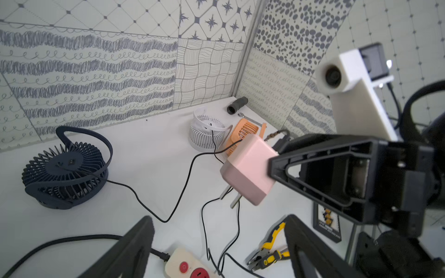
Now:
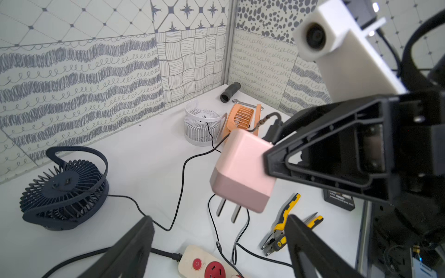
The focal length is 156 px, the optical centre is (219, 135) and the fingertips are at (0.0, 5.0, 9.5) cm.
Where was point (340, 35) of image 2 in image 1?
[353, 81]
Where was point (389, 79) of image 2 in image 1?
[385, 126]
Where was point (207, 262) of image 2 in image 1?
[193, 268]
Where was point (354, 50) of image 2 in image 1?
[362, 96]
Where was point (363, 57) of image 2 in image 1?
[368, 103]
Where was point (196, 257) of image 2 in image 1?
[184, 261]
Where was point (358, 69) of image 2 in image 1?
[362, 111]
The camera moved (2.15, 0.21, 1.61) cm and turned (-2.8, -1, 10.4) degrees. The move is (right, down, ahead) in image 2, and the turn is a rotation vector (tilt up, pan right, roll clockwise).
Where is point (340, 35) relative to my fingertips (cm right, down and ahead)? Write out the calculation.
In image 1: (353, 81)
Lens distortion: small, but non-square pixels can throw off triangulation
Depth by eye: about 10.8 cm
Right of the camera: about 8.4 cm
Down from the camera: about -6.5 cm
Offset = (right, down, depth) - fingertips = (8.4, -6.5, 10.8) - (0.0, 5.0, 9.5) = (8.4, -11.5, 1.3) cm
If I closed now, would that point be between the fingertips? no
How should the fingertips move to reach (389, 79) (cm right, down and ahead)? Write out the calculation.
In image 1: (385, 126)
Lens distortion: small, but non-square pixels can throw off triangulation
Depth by eye: about 10.8 cm
Right of the camera: about 11.8 cm
Down from the camera: about -3.6 cm
Offset = (right, down, depth) - fingertips = (11.8, -3.6, 10.8) - (0.0, 5.0, 9.5) = (11.8, -8.6, 1.3) cm
If I closed now, would that point be between the fingertips? no
